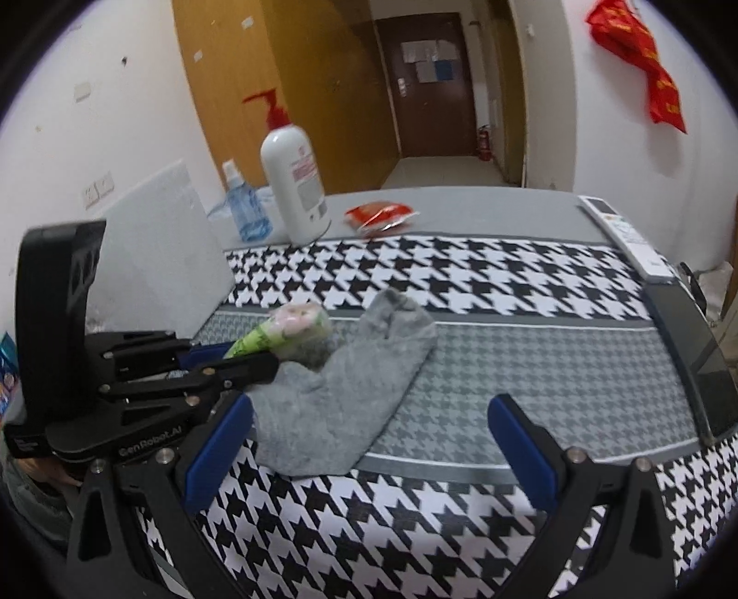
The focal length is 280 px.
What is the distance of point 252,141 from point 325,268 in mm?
1386

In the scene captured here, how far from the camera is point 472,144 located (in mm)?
2985

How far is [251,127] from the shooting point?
114.5 centimetres

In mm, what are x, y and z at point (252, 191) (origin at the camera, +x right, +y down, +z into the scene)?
(-168, -174, 352)

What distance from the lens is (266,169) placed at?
0.892ft

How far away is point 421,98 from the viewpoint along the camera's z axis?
2.713 m

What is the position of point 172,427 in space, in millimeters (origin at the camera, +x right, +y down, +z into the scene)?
(-83, 48, 90)

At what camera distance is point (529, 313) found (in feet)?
0.638

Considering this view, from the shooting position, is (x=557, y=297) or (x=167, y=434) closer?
(x=167, y=434)

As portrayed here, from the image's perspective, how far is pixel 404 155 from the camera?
10.929 ft

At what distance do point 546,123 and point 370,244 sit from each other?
1.477 meters

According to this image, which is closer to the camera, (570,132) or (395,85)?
(570,132)

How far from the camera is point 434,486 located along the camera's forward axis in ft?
0.408

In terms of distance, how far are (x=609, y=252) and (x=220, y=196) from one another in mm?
1802

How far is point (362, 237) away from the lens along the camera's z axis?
326 mm

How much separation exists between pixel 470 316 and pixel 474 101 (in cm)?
371.2

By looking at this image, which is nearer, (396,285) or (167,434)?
(167,434)

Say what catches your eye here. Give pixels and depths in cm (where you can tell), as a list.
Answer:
- dark tablet [692,350]
- sock [342,401]: 15.9 cm
